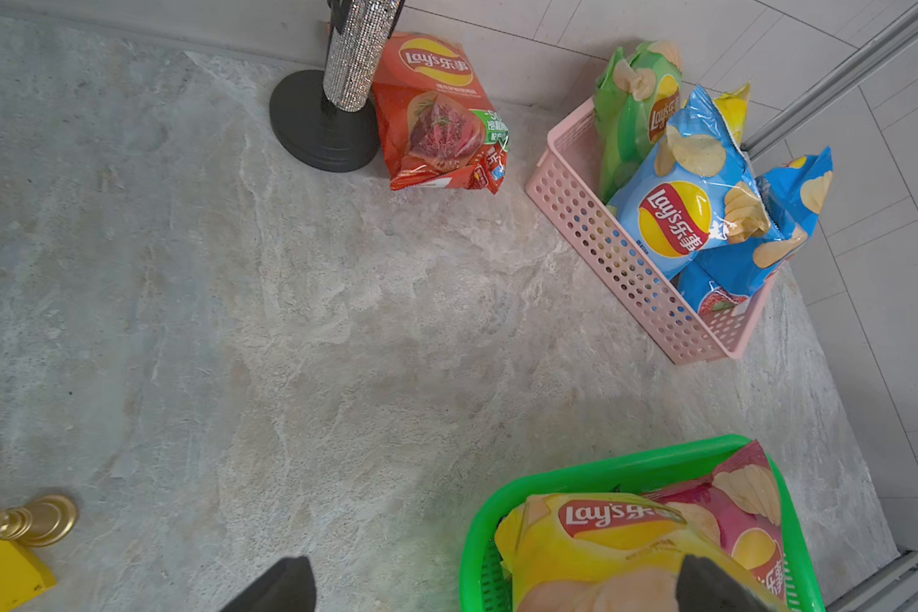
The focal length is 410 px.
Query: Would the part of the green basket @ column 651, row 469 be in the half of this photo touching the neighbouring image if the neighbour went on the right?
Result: yes
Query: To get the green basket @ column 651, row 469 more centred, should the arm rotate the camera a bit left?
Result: no
